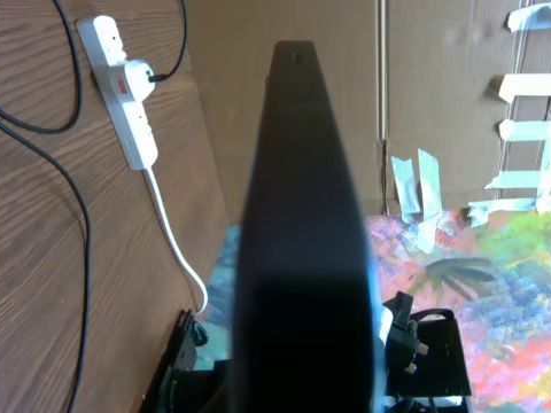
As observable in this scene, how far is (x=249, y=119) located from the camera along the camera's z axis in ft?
3.076

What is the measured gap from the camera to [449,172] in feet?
3.133

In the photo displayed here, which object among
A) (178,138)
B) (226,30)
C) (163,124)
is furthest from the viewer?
(226,30)

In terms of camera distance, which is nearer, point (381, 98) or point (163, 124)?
point (163, 124)

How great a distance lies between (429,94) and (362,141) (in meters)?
0.193

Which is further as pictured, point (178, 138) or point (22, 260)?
point (178, 138)

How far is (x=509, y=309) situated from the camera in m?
1.167

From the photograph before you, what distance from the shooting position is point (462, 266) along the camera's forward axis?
1.096 metres

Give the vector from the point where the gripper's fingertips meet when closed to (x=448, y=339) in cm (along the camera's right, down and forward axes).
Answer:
(12.8, 6.9, 18.4)

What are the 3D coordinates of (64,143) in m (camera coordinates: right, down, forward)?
(-0.237, -0.071, 0.435)

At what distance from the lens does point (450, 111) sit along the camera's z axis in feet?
2.889

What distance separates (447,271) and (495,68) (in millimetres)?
592

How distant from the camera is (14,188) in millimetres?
362

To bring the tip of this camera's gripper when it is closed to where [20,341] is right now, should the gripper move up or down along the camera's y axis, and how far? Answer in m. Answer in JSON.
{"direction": "down", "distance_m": 0.089}

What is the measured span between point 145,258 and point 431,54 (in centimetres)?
73.9

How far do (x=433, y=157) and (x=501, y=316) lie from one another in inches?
25.37

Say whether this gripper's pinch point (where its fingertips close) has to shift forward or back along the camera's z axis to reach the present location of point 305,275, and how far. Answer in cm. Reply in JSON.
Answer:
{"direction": "back", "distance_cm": 5.0}

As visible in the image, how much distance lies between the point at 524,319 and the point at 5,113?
1.436 meters

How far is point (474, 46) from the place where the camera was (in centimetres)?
80.9

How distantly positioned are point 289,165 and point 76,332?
1.476 feet

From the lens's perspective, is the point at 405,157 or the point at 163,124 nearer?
the point at 163,124

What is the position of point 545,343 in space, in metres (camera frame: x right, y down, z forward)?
(0.943, 0.479, 1.229)

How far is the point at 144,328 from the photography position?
56.4cm

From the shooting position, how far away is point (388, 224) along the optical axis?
104.5cm

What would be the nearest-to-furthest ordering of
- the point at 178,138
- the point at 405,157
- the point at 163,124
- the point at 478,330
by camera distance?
the point at 163,124
the point at 178,138
the point at 405,157
the point at 478,330

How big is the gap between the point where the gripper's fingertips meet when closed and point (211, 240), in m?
0.827

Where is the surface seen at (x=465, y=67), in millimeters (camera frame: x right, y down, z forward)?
(439, -322, 830)
